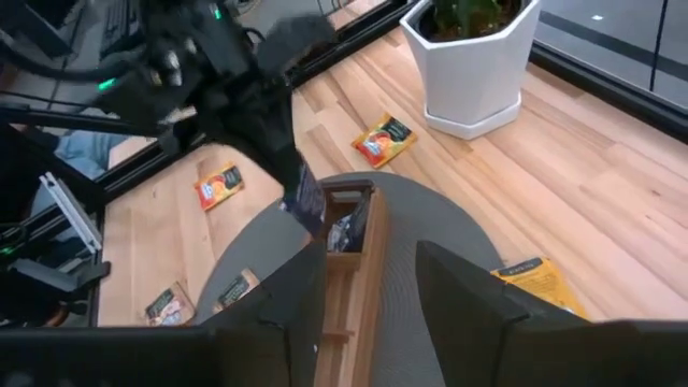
1. Would a sideways shift to the camera's right take the gripper toward or away from the packet at x=388, y=139?
toward
2. If the gripper moves left in the camera's view, relative to the packet at x=388, y=139 is it heading toward it or away from it?
away from it
